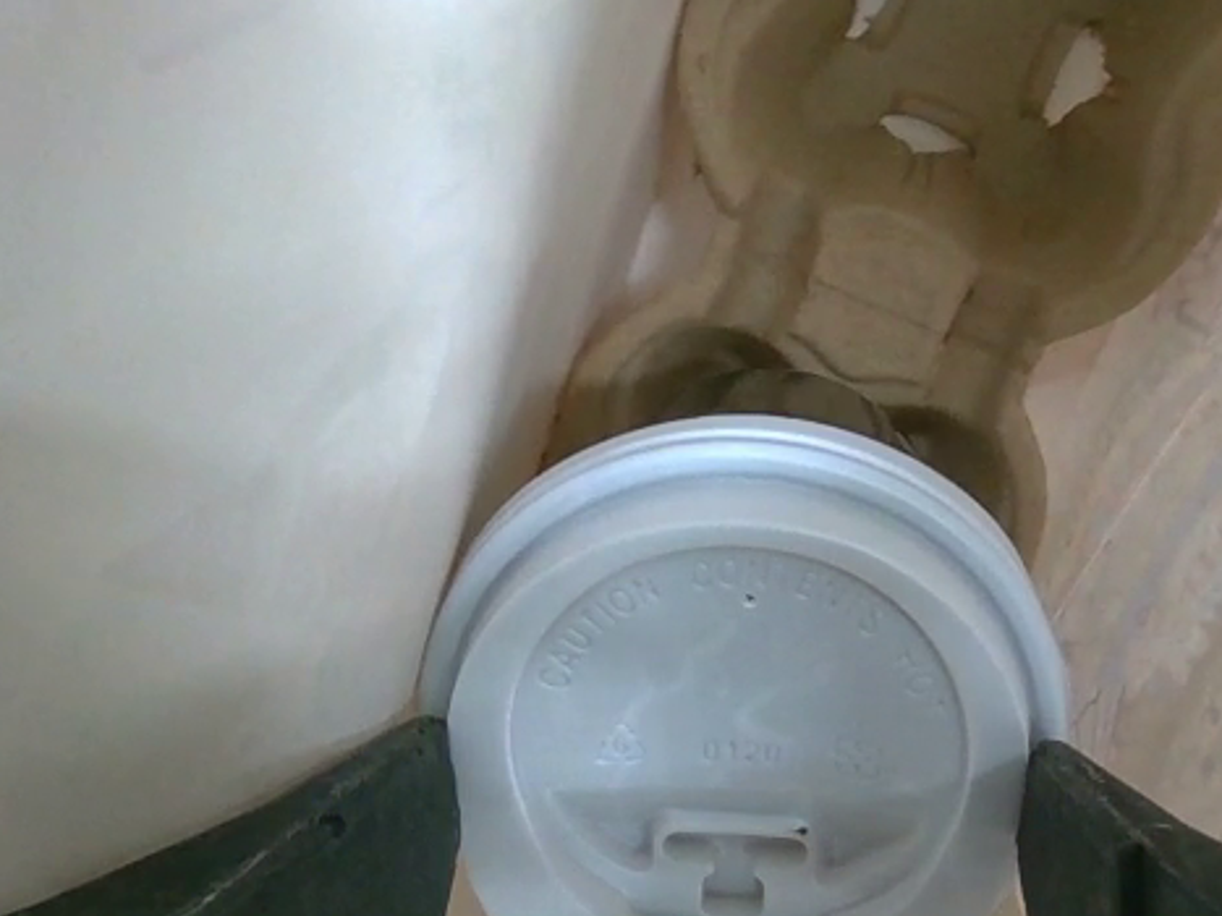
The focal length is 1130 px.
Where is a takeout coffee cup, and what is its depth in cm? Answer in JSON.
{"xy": [744, 700], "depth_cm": 13.9}
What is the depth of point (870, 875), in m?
0.146
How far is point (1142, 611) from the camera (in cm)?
20.4
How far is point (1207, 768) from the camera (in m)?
0.198
